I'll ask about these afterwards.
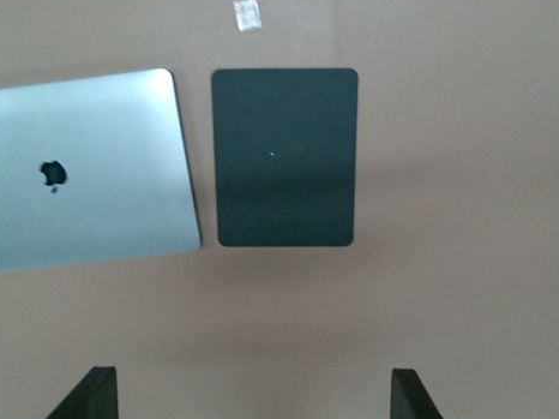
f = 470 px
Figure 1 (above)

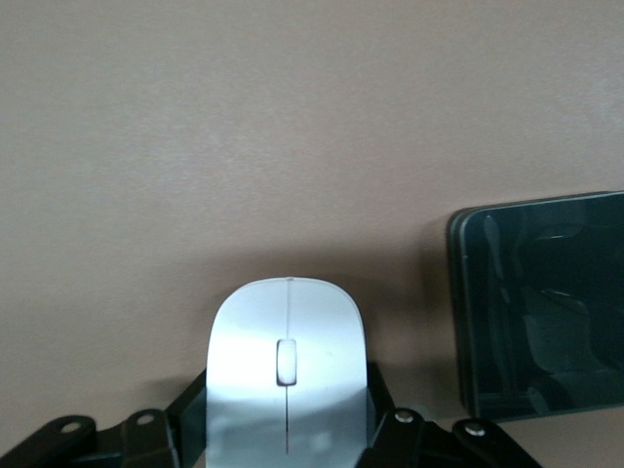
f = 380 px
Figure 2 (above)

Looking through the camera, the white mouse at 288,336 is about 13.1 centimetres away.
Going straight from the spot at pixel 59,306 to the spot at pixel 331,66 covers 14.4 centimetres.
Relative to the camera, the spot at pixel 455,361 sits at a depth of 15.8 centimetres.
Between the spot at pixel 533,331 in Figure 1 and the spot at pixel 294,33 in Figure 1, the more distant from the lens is the spot at pixel 533,331 in Figure 1.
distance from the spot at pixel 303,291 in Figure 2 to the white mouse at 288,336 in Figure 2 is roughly 1.7 centimetres
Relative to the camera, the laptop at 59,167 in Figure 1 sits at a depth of 53.6 centimetres.
